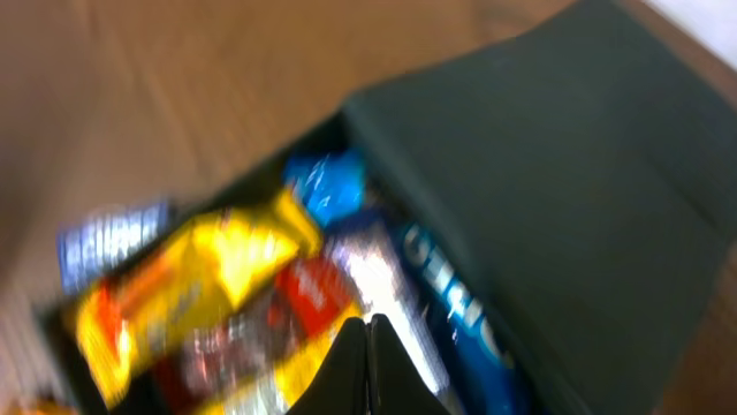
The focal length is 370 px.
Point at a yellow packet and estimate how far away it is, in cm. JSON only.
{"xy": [219, 259], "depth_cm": 18.4}
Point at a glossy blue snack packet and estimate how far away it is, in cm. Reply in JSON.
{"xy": [326, 179], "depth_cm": 20.0}
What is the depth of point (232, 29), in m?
0.296
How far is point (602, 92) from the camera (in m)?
0.265
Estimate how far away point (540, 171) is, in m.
0.209
